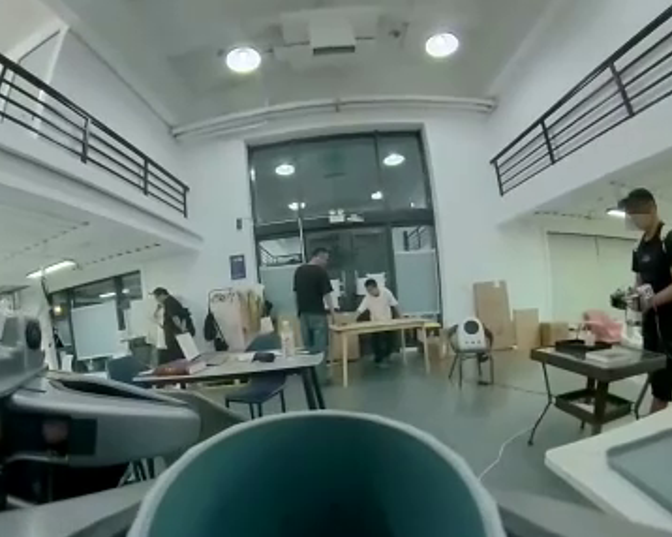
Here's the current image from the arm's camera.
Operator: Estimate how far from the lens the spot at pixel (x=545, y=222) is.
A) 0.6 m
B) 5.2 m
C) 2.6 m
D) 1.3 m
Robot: B
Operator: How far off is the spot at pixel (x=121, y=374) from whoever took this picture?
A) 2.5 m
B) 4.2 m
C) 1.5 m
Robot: C
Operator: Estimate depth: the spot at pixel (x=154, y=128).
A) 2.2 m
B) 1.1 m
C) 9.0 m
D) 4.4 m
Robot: D
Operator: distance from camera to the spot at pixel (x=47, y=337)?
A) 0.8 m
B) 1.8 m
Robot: B
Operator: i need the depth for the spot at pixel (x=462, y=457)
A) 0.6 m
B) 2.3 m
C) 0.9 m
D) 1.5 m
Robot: D
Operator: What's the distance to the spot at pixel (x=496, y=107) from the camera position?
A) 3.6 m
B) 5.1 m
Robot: B
